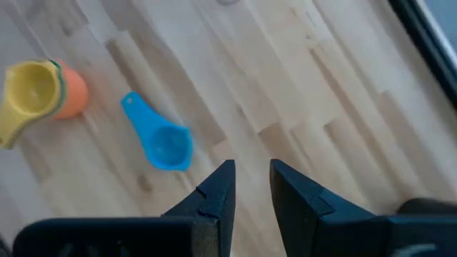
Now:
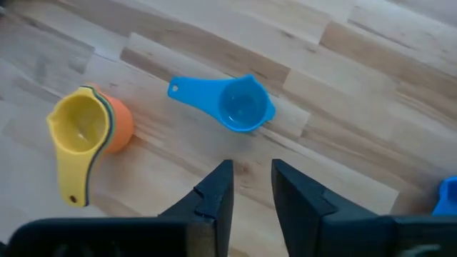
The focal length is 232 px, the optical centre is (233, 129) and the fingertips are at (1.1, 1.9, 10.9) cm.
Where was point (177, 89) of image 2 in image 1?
[130, 102]
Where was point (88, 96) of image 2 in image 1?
[50, 72]
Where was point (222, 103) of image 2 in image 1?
[155, 137]
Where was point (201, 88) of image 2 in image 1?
[146, 116]
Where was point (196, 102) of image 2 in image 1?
[136, 123]
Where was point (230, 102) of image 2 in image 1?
[162, 138]
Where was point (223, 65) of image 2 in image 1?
[180, 105]
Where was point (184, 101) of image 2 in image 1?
[129, 117]
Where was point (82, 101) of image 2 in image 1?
[45, 72]
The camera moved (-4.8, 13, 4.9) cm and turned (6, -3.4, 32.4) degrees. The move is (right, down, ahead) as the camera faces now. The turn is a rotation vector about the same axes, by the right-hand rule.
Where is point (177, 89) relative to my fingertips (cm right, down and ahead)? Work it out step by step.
In image 1: (130, 102)
Lens distortion: small
Without the rotation = (130, 102) rotated by (-6, 3.4, -32.4) degrees = (153, 180)
Disparity in y = 180 − 89 = 91 px
Pixels from centre = 180 − 129 = 51 px
Depth = (focal length × move down − pixels from centre × move ahead) / disparity = (232 × 13 − 51 × 4.9) / 91 = (3016 − 249.9) / 91 = 2766.1 / 91 = 30.4 cm
Right of the camera = (x − centre x) × depth / focal length = (177 − 233) × 30.4 / 232 = -7.3 cm
Down from the camera = (y − centre y) × depth / focal length = (89 − 129) × 30.4 / 232 = -5.2 cm
From the fingertips = (right, down, depth) − fingertips = (-7.3, -5.2, 30.4) − (1.1, 1.9, 10.9) = (-8.4, -7.1, 19.5) cm
Would closing now pinch that exact spot? no
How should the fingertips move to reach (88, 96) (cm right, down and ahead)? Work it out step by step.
In image 1: (50, 72)
Lens distortion: small
Without the rotation = (50, 72) rotated by (-6, 3.4, -32.4) degrees = (75, 196)
Disparity in y = 196 − 96 = 100 px
Pixels from centre = 196 − 129 = 67 px
Depth = (focal length × move down − pixels from centre × move ahead) / disparity = (232 × 13 − 67 × 4.9) / 100 = (3016 − 328.3) / 100 = 2687.7 / 100 = 26.9 cm
Right of the camera ≈ -17.0 cm
Down from the camera ≈ -3.9 cm
From the fingertips = (right, down, depth) − fingertips = (-17.0, -3.9, 26.9) − (1.1, 1.9, 10.9) = (-18.1, -5.8, 16.0) cm
Would closing now pinch that exact spot? no
